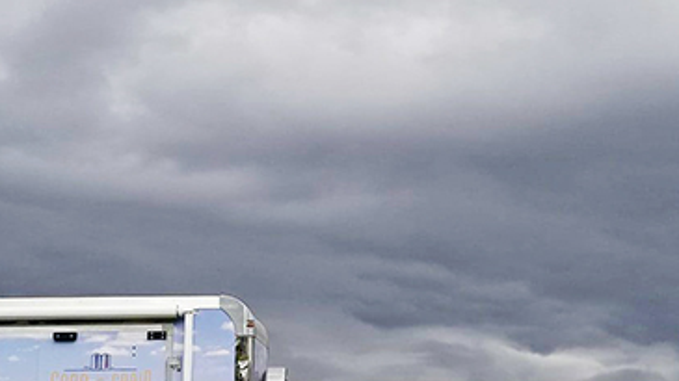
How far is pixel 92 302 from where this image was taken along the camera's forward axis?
12.2 m

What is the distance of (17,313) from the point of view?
482 inches

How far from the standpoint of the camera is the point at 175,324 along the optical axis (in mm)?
12197

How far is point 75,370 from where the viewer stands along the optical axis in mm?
12187

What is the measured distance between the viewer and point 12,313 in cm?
1224

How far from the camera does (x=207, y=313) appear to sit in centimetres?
1217
